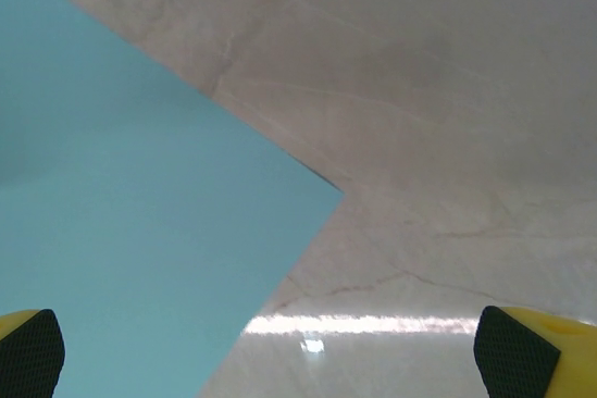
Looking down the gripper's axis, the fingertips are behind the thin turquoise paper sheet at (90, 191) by 3.3 in.
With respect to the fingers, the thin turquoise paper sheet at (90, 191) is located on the left.
